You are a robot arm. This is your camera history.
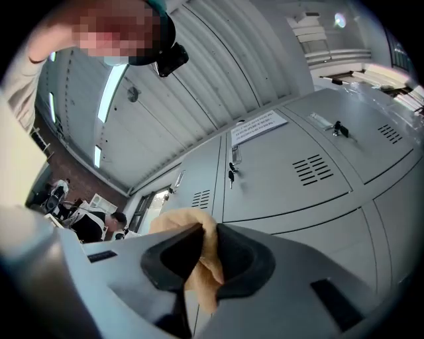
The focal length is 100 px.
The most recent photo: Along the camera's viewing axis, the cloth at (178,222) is 11 centimeters out.
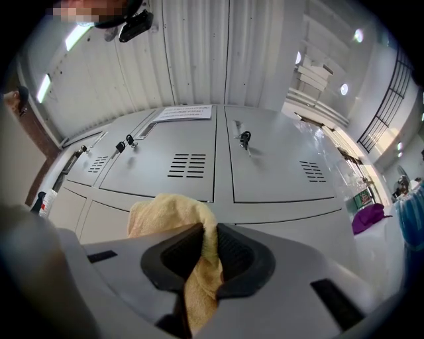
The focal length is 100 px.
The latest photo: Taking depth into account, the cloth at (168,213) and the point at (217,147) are 17 centimeters apart.
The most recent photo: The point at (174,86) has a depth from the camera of 106 centimeters.
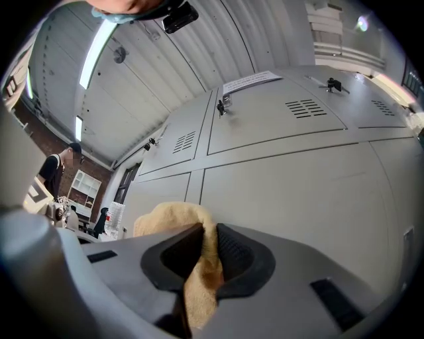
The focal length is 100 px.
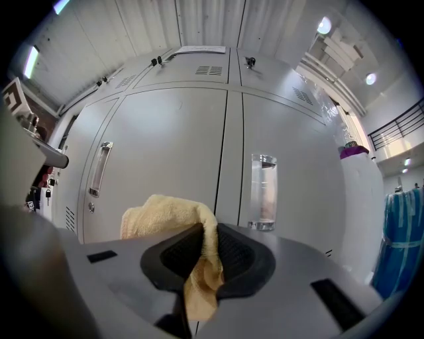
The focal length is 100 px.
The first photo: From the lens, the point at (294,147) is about 20 centimeters away.
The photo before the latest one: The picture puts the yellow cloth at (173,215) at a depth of 11 centimeters.
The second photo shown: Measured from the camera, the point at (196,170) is 18 centimeters away.
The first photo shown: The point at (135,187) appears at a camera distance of 324 centimeters.
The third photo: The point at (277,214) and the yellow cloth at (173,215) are 12 centimeters apart.
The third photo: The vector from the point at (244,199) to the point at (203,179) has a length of 7 centimeters.
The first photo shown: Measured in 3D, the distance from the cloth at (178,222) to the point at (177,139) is 185 centimeters.
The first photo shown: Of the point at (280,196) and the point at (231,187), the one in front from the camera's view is the point at (280,196).
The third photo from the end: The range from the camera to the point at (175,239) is 7 centimeters.
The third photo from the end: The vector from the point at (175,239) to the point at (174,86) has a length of 163 centimeters.
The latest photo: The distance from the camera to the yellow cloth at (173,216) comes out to 11 centimeters.
